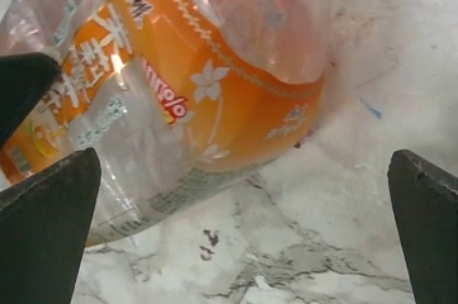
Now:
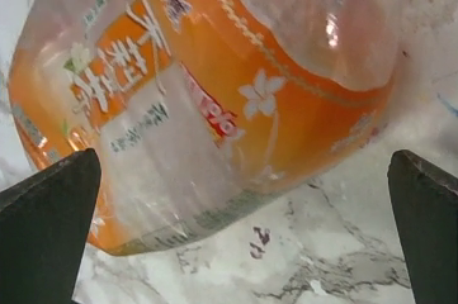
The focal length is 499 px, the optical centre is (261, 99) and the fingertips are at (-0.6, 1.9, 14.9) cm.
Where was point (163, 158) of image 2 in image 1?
[121, 146]
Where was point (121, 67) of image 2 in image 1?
[88, 65]
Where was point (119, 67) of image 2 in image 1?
[87, 65]
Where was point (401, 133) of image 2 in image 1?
[331, 133]
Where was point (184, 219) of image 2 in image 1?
[138, 204]
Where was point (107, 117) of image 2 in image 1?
[76, 112]
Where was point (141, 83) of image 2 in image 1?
[103, 80]
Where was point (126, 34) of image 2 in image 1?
[92, 37]
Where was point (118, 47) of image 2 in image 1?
[85, 48]
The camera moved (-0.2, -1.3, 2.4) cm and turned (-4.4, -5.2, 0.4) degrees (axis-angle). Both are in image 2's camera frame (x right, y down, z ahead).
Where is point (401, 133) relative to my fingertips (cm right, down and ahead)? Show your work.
In image 1: (331, 133)
Lens distortion: small
Corrected for the turn = (331, 133) rotated by (4.4, 5.2, -0.4) degrees = (378, 94)
Parallax in y = 94 - 133 = -39 px
Pixels from centre = 94 - 99 = -5 px
Depth = (focal length · move down - pixels from centre · move ahead) / parallax = (499 · (-1.3) - (-5) · 2.4) / (-39) = (-648.7 - (-12)) / (-39) = -636.7 / (-39) = 16.3 cm
Right of the camera = (x - centre x) · depth / focal length = (401 - 261) · 16.3 / 499 = 4.6 cm
Down from the camera = (y - centre y) · depth / focal length = (133 - 99) · 16.3 / 499 = 1.1 cm
Offset = (right, down, depth) - fingertips = (4.6, 1.1, 16.3) - (-0.6, 1.9, 14.9) = (5.2, -0.8, 1.4) cm
If I closed now, would that point be between the fingertips? no
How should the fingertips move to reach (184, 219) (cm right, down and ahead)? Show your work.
In image 1: (138, 204)
Lens distortion: small
Corrected for the turn = (138, 204) rotated by (4.4, 5.2, -0.4) degrees = (187, 164)
Parallax in y = 164 - 219 = -55 px
Pixels from centre = 164 - 99 = 65 px
Depth = (focal length · move down - pixels from centre · move ahead) / parallax = (499 · (-1.3) - 65 · 2.4) / (-55) = (-648.7 - 156) / (-55) = -804.7 / (-55) = 14.6 cm
Right of the camera = (x - centre x) · depth / focal length = (184 - 261) · 14.6 / 499 = -2.3 cm
Down from the camera = (y - centre y) · depth / focal length = (219 - 99) · 14.6 / 499 = 3.5 cm
Offset = (right, down, depth) - fingertips = (-2.3, 3.5, 14.6) - (-0.6, 1.9, 14.9) = (-1.7, 1.6, -0.3) cm
If I closed now, would that point be between the fingertips? yes
